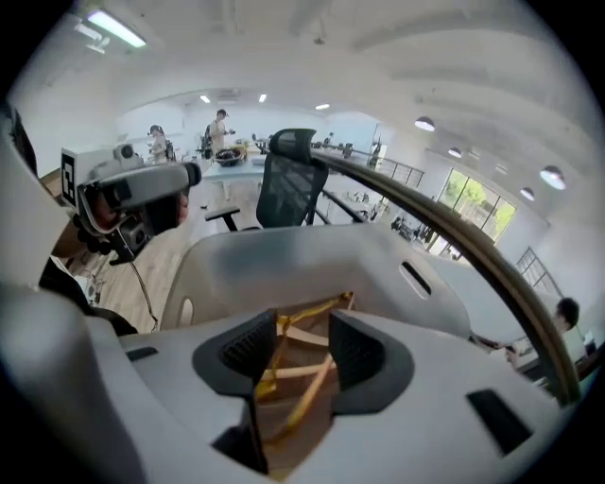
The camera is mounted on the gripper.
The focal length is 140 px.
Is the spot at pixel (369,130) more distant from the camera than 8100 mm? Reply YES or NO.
NO.
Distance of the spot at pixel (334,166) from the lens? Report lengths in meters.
The spot at pixel (334,166) sits about 0.695 m away.
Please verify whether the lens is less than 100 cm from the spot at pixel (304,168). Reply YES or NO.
YES.
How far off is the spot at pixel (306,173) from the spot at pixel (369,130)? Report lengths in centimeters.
Roughly 633.6 cm in a straight line.
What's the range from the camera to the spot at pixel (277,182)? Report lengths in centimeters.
85.0 cm.
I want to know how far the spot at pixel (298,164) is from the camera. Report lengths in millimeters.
Somewhere near 717 mm.
